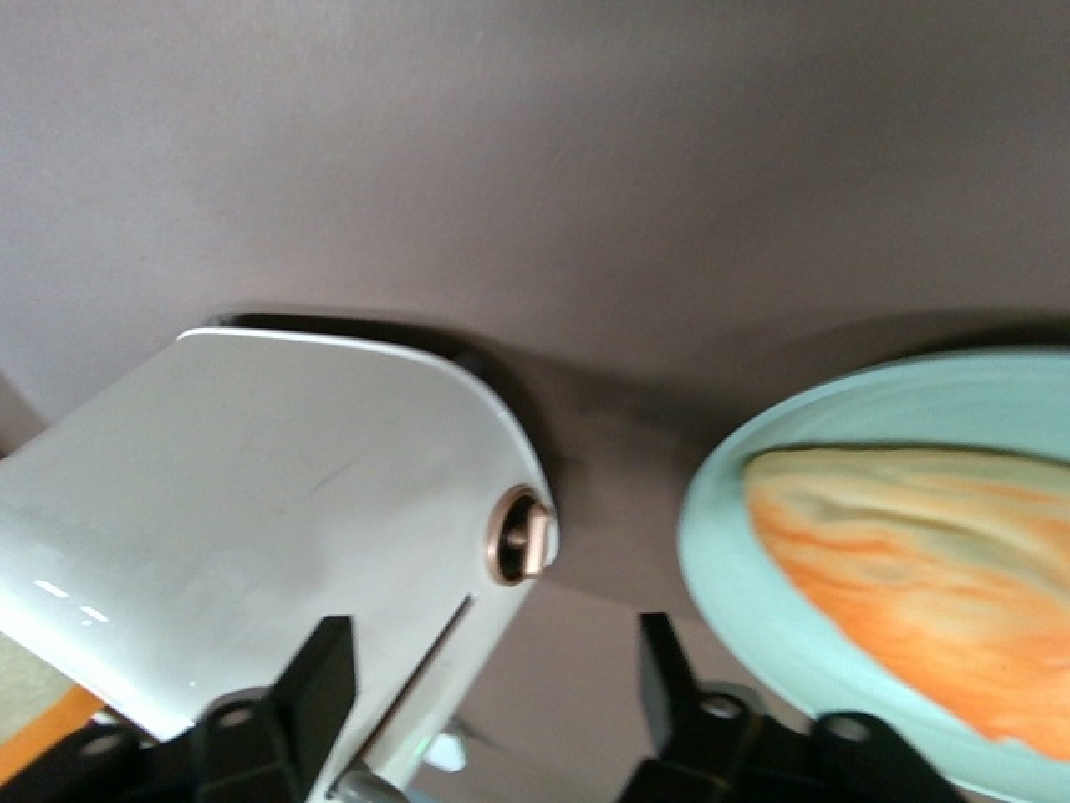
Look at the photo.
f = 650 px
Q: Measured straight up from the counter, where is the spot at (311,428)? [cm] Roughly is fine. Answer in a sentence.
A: Relative to the counter, the height of the spot at (311,428) is 7 centimetres.
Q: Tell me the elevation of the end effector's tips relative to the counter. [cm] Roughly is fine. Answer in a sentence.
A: To bring its tips level with the counter, the hand must descend 11 centimetres.
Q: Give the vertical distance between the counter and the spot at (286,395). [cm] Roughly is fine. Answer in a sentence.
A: Measured up from the counter, the spot at (286,395) is at 5 centimetres.
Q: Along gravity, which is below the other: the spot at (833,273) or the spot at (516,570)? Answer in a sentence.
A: Of the spot at (833,273) and the spot at (516,570), the spot at (833,273) is lower.
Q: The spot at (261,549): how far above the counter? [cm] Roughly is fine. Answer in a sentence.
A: The spot at (261,549) is 11 centimetres above the counter.
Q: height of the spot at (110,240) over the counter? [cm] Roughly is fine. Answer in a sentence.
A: The spot at (110,240) is 0 centimetres above the counter.
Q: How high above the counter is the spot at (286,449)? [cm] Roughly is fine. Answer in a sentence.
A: Relative to the counter, the height of the spot at (286,449) is 8 centimetres.
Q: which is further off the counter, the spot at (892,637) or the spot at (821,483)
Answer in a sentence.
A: Of the spot at (892,637) and the spot at (821,483), the spot at (892,637) is higher.
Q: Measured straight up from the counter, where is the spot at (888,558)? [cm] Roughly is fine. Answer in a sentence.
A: Relative to the counter, the height of the spot at (888,558) is 4 centimetres.
